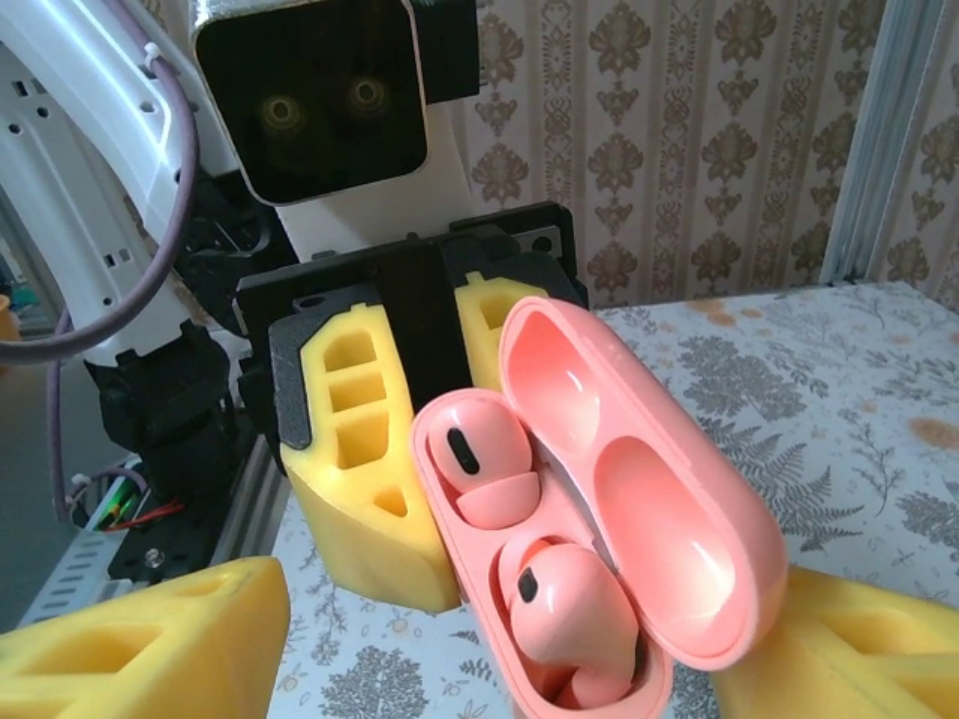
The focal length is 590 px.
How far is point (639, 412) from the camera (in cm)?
7.5
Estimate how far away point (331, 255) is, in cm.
16.2
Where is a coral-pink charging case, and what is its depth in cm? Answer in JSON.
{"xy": [694, 539], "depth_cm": 7.2}
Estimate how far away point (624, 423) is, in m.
0.08
